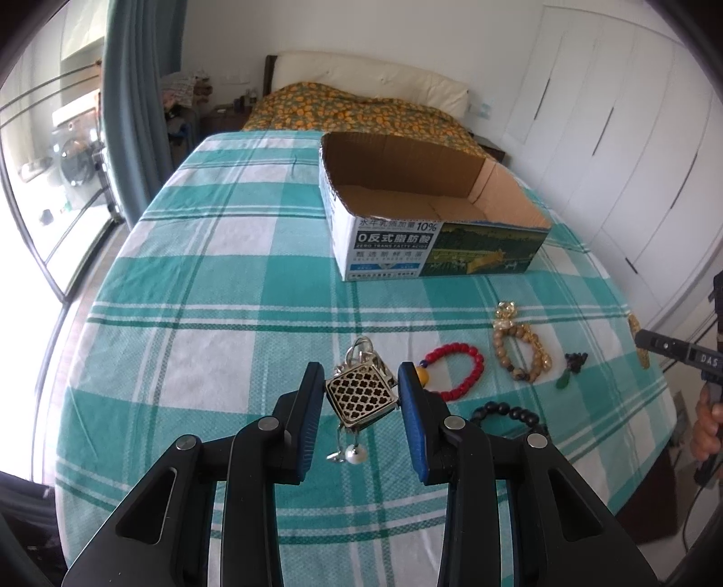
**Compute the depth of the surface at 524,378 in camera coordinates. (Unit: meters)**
0.237 m

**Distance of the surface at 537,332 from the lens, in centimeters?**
28.9 cm

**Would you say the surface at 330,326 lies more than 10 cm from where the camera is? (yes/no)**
Yes

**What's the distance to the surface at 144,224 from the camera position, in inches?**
11.6 in

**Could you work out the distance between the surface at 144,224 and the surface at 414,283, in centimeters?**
37.0 cm

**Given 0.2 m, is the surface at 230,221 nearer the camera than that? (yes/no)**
No

